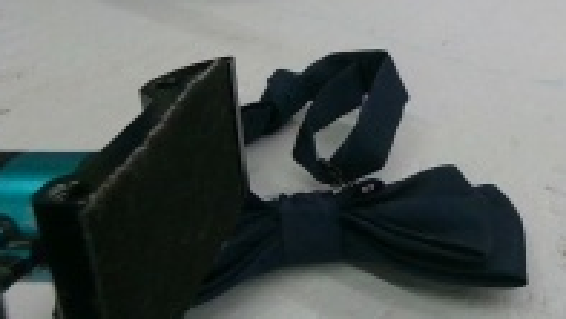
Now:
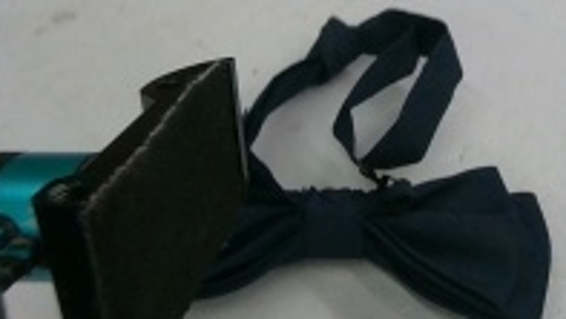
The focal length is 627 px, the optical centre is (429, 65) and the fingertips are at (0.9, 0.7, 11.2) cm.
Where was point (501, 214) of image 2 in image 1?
[470, 196]
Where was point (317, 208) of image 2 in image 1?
[291, 208]
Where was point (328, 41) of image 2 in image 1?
[277, 87]
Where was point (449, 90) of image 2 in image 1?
[399, 107]
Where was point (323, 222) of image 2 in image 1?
[299, 220]
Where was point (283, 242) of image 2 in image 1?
[259, 243]
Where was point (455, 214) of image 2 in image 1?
[426, 199]
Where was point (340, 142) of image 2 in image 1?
[301, 165]
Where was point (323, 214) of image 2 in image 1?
[298, 212]
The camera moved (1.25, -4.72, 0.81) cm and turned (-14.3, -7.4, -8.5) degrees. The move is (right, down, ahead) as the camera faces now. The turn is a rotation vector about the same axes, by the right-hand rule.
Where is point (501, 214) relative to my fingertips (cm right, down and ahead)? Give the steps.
In image 1: (470, 196)
Lens distortion: small
Without the rotation = (470, 196) rotated by (14.3, 7.4, 8.5) degrees = (543, 49)
Shift in y = 49 - 214 = -165 px
Pixels from centre = 49 - 65 = -16 px
Depth = (focal length * move down - pixels from centre * move ahead) / shift = (627 * (-4.72) - (-16) * 0.81) / (-165) = (-2959.44 - (-12.96)) / (-165) = -2946.48 / (-165) = 17.9 cm
Right of the camera = (x - centre x) * depth / focal length = (501 - 429) * 17.9 / 627 = 2.1 cm
Down from the camera = (y - centre y) * depth / focal length = (214 - 65) * 17.9 / 627 = 4.3 cm
Offset = (right, down, depth) - fingertips = (2.1, 4.3, 17.9) - (0.9, 0.7, 11.2) = (1.2, 3.6, 6.7) cm
Would closing now pinch that exact spot? no
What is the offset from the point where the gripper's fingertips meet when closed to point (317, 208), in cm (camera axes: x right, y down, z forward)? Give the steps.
In image 1: (291, 208)
Lens distortion: small
Without the rotation = (291, 208) rotated by (14.3, 7.4, 8.5) degrees = (369, 33)
Shift in y = 33 - 208 = -175 px
Pixels from centre = 33 - 65 = -32 px
Depth = (focal length * move down - pixels from centre * move ahead) / shift = (627 * (-4.72) - (-32) * 0.81) / (-175) = (-2959.44 - (-25.92)) / (-175) = -2933.52 / (-175) = 16.8 cm
Right of the camera = (x - centre x) * depth / focal length = (317 - 429) * 16.8 / 627 = -3.0 cm
Down from the camera = (y - centre y) * depth / focal length = (208 - 65) * 16.8 / 627 = 3.8 cm
Offset = (right, down, depth) - fingertips = (-3.0, 3.8, 16.8) - (0.9, 0.7, 11.2) = (-3.9, 3.1, 5.6) cm
Would closing now pinch that exact spot? no
